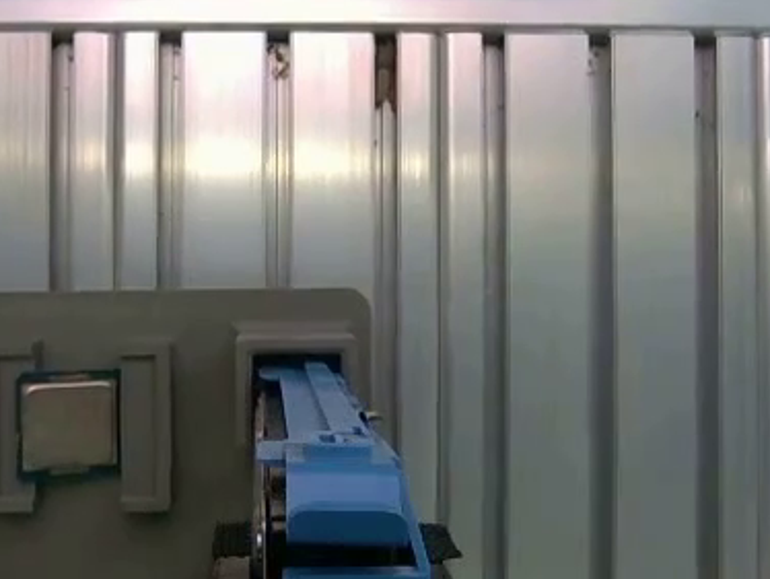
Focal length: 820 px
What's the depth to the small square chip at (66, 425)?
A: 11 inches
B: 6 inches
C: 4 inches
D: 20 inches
A: 11 inches
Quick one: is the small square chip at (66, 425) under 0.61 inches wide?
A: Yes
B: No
B: No
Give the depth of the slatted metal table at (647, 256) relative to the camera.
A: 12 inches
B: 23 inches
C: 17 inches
A: 12 inches
